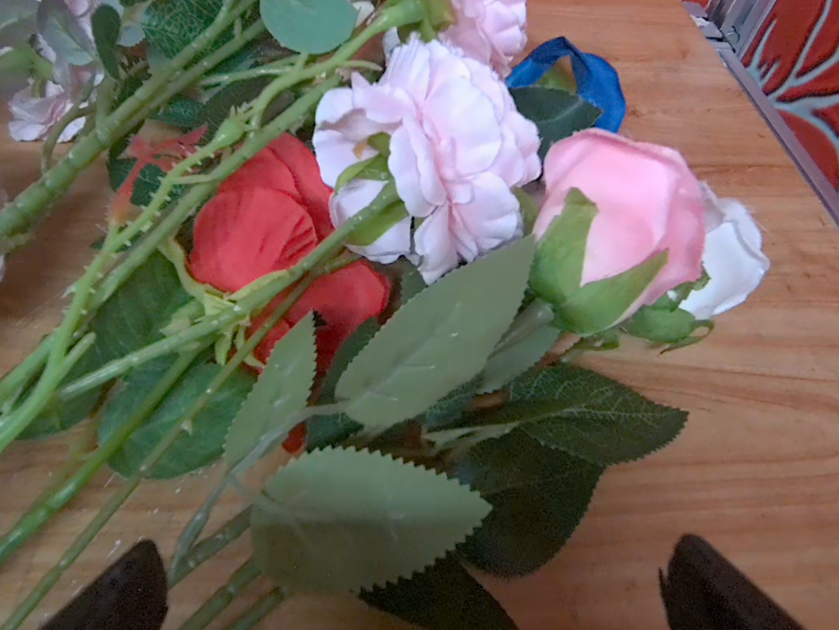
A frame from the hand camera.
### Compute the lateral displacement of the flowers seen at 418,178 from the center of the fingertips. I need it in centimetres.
right by 0.2 cm

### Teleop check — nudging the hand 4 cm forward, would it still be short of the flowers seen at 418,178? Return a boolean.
true

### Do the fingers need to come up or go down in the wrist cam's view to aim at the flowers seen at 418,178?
up

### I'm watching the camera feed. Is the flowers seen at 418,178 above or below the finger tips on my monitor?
above

